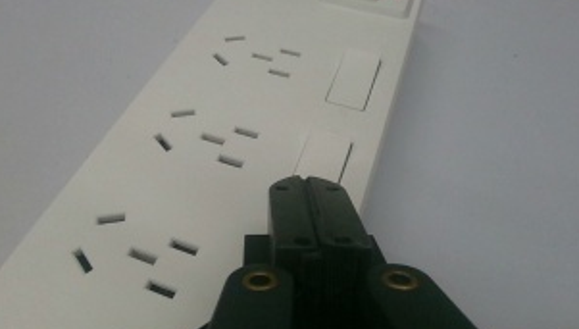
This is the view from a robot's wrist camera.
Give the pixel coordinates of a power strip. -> (168, 177)
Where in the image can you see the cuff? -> I'd need a view that shows the cuff, and this one doesn't.
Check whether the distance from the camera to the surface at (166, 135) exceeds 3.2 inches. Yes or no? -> Yes
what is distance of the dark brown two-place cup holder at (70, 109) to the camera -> This image doesn't seem to have a dark brown two-place cup holder in it.
